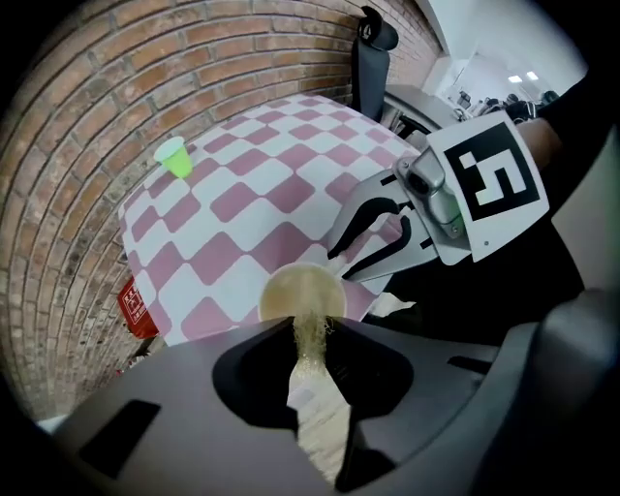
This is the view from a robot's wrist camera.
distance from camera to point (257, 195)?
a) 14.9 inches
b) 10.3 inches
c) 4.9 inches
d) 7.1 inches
b)
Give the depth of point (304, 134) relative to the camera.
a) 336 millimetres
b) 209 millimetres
a)
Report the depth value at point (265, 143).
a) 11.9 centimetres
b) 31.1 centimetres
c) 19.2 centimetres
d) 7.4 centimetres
b)
